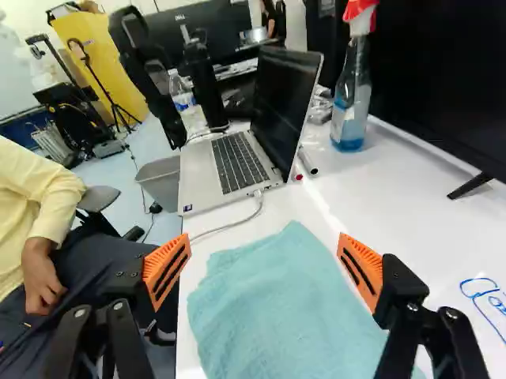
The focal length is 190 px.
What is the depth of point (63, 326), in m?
0.09
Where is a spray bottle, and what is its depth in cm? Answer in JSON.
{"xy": [352, 98], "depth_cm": 37.9}
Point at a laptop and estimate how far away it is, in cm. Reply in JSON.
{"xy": [224, 169], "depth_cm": 45.7}
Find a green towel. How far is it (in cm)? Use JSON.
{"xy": [274, 313], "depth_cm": 20.3}
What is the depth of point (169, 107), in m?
1.12
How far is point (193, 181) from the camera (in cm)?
44.4
